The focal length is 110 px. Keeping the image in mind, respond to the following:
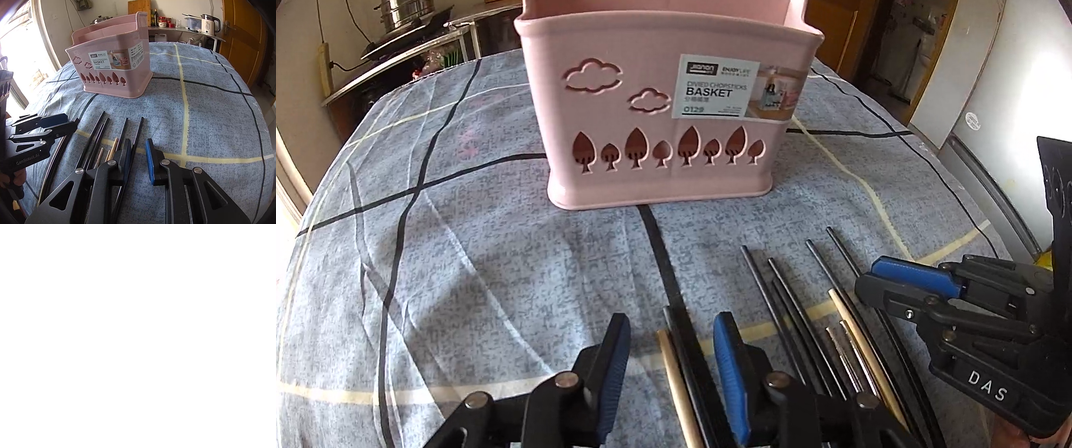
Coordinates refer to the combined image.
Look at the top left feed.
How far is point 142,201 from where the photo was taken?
84mm

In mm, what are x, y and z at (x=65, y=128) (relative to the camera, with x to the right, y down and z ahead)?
(-102, 18, 125)

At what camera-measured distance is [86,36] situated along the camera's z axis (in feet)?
0.492

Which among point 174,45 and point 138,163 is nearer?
point 138,163

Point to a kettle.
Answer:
(209, 24)

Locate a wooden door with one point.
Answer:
[241,34]

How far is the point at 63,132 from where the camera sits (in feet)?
0.396

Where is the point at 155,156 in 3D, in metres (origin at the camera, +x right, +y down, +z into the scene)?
(0.016, 0.036, 0.089)

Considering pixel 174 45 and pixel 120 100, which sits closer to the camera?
pixel 120 100

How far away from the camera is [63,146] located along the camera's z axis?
0.446ft

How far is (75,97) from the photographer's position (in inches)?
8.01

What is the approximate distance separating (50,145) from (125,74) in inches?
5.57

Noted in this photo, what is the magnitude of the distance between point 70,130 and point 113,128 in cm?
6.7

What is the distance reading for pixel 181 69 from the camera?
8.67 inches

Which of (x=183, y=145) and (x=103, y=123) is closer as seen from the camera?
(x=183, y=145)

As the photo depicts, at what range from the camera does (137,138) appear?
0.131 metres

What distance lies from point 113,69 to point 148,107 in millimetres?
81

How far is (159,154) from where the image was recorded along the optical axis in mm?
94

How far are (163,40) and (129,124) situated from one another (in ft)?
4.537
